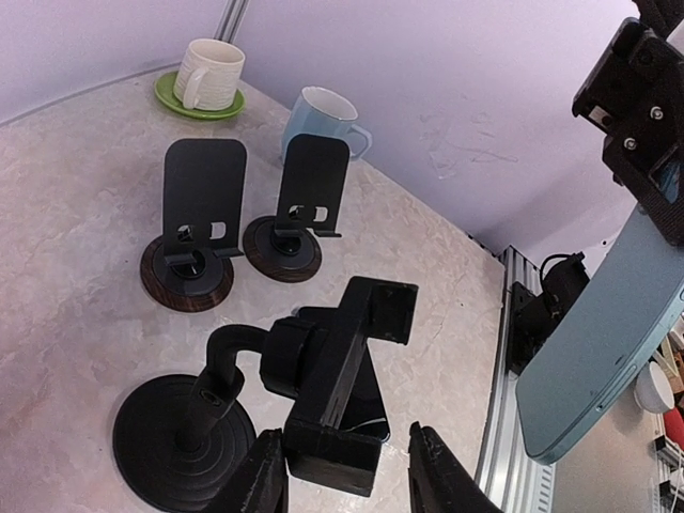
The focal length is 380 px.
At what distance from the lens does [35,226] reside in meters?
0.287

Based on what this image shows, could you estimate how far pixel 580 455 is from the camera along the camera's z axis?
42.5cm

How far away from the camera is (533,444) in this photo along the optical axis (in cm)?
11.7

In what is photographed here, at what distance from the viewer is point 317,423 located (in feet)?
0.277

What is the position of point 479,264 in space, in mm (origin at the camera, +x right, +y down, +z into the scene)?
(231, 13, 613)

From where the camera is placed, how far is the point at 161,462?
0.729 feet

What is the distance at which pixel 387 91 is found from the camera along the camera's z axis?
64.8 centimetres

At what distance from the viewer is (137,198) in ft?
1.221

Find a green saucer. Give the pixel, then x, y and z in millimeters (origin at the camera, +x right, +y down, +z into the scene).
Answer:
(229,109), at (-180, -234, 550)

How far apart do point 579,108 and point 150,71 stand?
668mm

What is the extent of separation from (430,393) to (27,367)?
1.281 feet

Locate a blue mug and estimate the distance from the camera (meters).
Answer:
(321, 115), 0.449 meters

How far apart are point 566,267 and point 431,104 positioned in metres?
0.369

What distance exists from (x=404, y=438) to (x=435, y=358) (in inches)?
4.63

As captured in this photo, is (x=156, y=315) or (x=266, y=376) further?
(x=156, y=315)

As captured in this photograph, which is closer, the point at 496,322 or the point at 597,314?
the point at 597,314

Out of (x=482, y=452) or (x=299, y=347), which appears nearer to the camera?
(x=299, y=347)

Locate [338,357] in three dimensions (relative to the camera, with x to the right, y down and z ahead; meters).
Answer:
(-0.001, 0.027, 0.101)

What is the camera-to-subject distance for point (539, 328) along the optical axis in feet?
1.668
